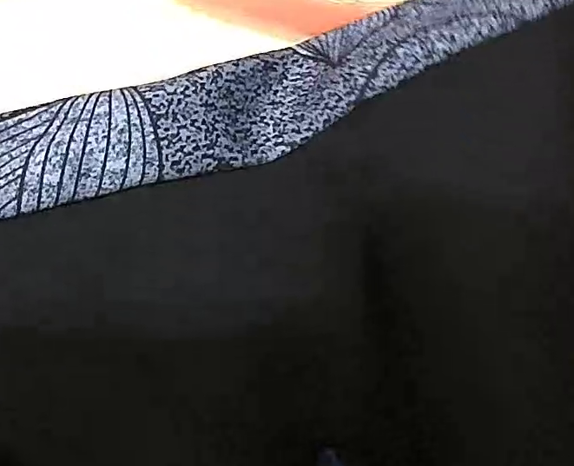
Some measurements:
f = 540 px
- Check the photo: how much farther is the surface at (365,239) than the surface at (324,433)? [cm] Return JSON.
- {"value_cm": 2.1}
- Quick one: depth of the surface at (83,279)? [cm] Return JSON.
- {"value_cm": 12.3}
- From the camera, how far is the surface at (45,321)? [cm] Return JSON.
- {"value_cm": 11.6}
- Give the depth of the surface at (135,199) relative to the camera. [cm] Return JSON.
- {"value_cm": 13.9}
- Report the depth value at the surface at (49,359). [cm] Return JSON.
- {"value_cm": 11.2}
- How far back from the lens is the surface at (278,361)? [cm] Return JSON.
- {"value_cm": 12.7}
